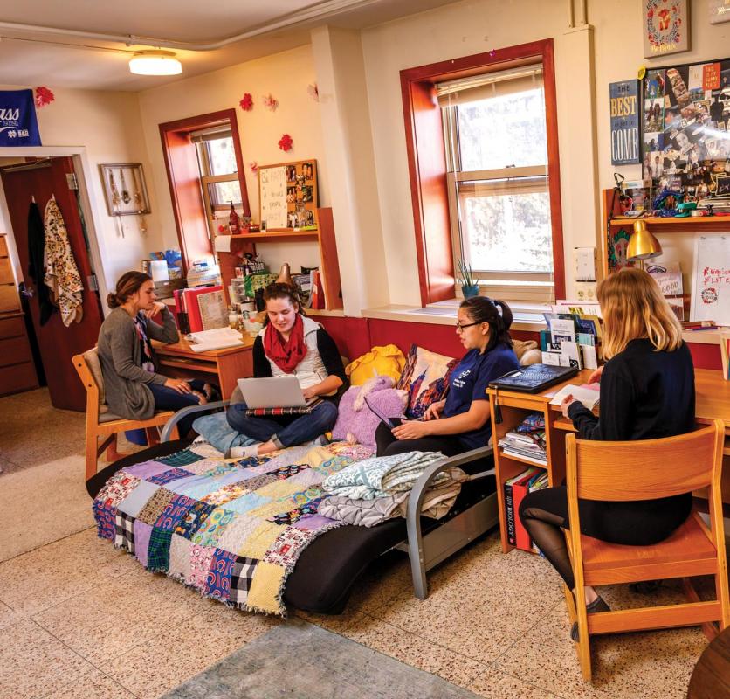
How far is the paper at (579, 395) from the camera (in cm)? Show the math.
Edge pixels: (551, 398), (599, 396)
True span ≈ 18.7 cm
Apparent span = sqrt((599 - 551)^2 + (398 - 396)^2) = 48 px
Focal length ≈ 740 px
Depth = focal length * true span / apparent span = 740 * 18.7 / 48 = 288.3 cm
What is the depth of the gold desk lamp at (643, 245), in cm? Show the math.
Edge pixels: (642, 218), (642, 267)
True span ≈ 20.4 cm
Apparent span = 267 - 218 = 49 px
Depth = focal length * true span / apparent span = 740 * 20.4 / 49 = 308.1 cm
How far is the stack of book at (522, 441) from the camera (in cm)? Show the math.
Edge pixels: (537, 412), (537, 463)
True span ≈ 21.2 cm
Apparent span = 463 - 412 = 51 px
Depth = focal length * true span / apparent span = 740 * 21.2 / 51 = 307.6 cm
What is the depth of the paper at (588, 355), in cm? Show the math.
Edge pixels: (587, 344), (591, 370)
True span ≈ 11.2 cm
Apparent span = sqrt((591 - 587)^2 + (370 - 344)^2) = 26 px
Depth = focal length * true span / apparent span = 740 * 11.2 / 26 = 318.8 cm
